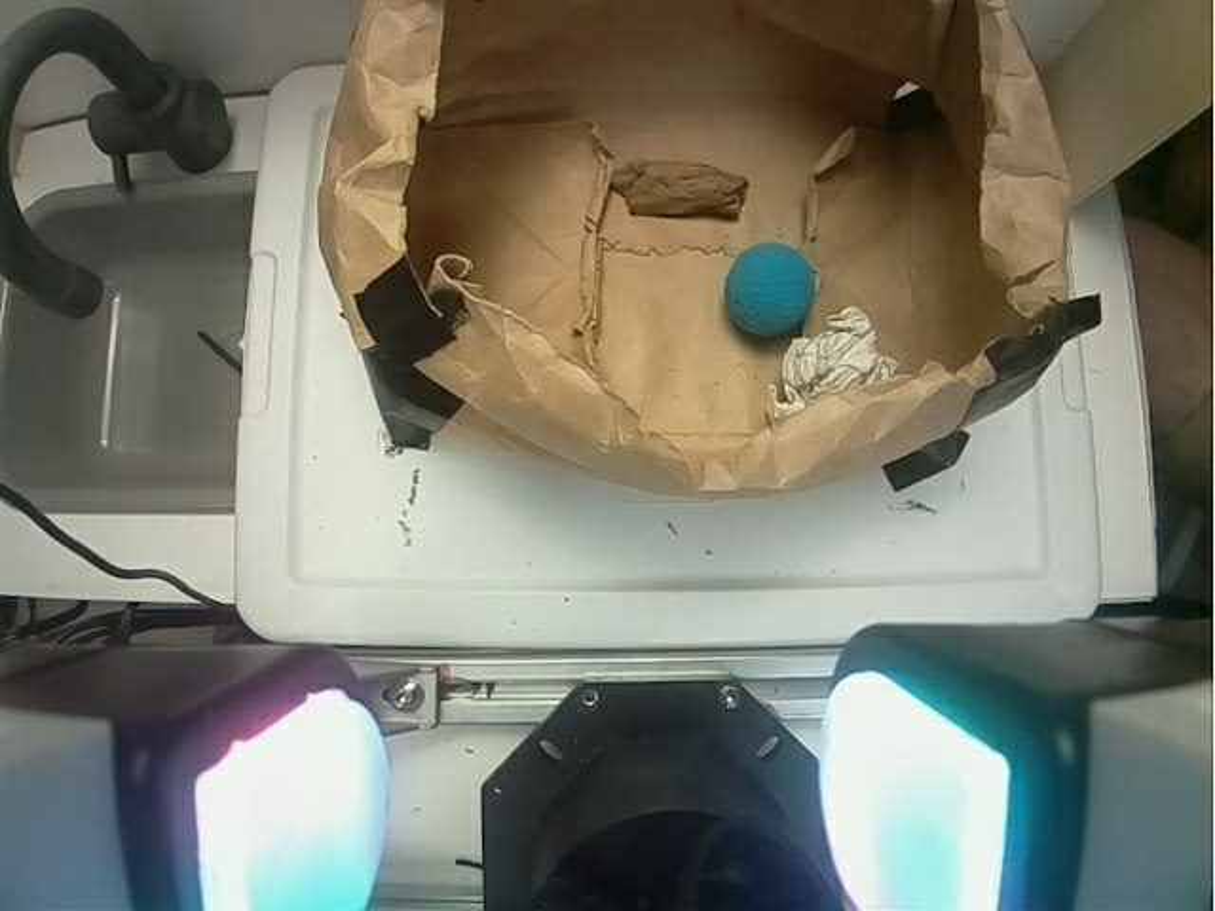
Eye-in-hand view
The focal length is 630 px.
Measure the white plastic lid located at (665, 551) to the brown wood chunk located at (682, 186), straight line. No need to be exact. That's roughly 17 centimeters.
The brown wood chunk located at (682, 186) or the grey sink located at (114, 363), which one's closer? The brown wood chunk is in front.
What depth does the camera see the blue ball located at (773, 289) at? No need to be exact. I'd estimate 26 centimeters.
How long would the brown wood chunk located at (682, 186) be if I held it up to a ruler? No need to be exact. I make the brown wood chunk located at (682, 186) about 6 centimeters.
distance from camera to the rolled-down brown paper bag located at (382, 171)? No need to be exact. Around 19 centimeters.
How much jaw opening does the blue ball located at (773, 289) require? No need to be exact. My estimate is 4 centimeters.
